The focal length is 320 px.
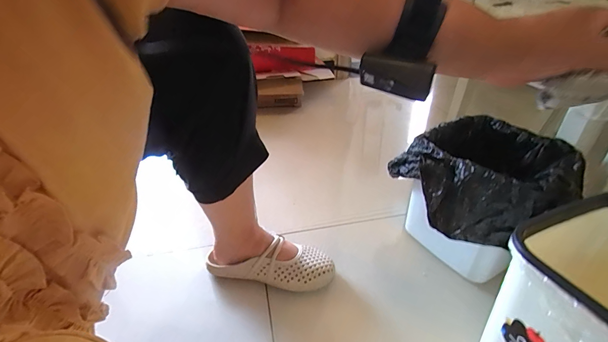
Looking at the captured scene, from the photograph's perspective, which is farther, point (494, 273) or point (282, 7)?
point (494, 273)

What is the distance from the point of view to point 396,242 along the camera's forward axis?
0.70 meters

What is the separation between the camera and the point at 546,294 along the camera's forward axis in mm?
303

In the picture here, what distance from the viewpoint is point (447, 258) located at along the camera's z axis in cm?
64.1

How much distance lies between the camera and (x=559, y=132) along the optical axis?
58.8cm

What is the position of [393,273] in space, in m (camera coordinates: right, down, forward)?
(0.182, 0.209, 0.648)

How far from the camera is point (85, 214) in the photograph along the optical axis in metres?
0.17

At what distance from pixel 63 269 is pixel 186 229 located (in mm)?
550

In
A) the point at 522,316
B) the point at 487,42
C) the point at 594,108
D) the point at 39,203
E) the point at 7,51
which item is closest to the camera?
the point at 7,51

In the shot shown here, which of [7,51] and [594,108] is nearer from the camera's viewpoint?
[7,51]

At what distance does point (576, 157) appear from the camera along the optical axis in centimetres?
51.4

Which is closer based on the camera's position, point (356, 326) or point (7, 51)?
point (7, 51)

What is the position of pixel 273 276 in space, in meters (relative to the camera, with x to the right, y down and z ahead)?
(-0.055, 0.193, 0.583)

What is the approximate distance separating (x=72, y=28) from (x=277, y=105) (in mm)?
1185

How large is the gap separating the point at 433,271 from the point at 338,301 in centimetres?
20.7

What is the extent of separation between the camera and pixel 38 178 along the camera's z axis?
144mm

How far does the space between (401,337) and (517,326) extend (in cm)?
23.2

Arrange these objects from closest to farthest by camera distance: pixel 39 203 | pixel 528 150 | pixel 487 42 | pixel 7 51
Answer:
pixel 7 51, pixel 39 203, pixel 487 42, pixel 528 150

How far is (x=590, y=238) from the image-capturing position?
42.9cm

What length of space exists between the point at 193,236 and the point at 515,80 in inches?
25.20

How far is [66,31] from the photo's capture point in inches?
5.12

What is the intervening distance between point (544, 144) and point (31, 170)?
714mm

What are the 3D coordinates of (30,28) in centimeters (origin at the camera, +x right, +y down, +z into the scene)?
(-10.3, -5.4, 12.0)
